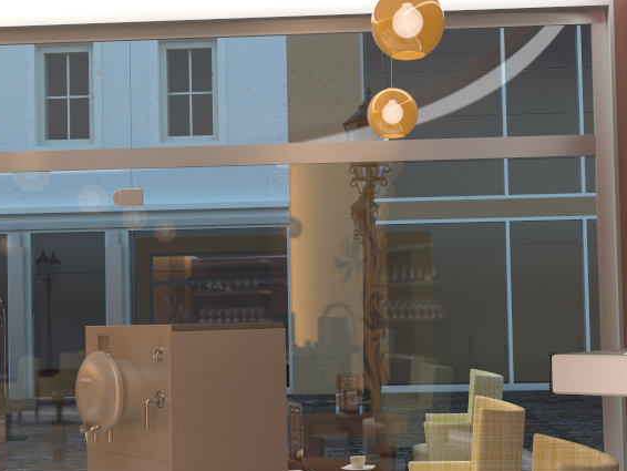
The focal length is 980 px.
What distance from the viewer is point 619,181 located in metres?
6.58

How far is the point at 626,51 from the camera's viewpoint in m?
6.39

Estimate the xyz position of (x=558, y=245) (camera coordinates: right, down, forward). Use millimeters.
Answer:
(1662, 69, 6667)

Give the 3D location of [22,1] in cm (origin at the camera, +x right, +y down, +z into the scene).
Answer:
(-202, -162, 689)

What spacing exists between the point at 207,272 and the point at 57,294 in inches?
41.8

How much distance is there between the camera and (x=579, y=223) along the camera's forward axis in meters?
6.67

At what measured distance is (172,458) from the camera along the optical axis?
61.6 inches

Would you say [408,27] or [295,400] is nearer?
[408,27]

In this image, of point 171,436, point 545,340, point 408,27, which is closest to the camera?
point 171,436

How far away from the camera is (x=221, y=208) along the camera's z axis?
6792mm

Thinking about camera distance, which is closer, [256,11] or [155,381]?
[155,381]

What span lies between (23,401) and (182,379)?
18.2 ft

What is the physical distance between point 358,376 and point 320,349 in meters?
0.31

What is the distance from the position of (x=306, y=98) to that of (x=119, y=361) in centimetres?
532

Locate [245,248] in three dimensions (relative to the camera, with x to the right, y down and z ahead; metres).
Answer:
(-0.47, 0.09, 6.76)

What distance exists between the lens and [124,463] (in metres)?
1.66

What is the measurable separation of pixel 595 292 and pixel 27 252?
3910 mm

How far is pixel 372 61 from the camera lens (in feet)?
22.4

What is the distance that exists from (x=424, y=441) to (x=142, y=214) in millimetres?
2486

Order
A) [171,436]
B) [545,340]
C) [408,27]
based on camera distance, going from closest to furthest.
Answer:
[171,436], [408,27], [545,340]

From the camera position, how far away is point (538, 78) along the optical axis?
22.2 feet

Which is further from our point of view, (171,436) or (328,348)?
(328,348)

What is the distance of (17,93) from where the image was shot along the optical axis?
693cm
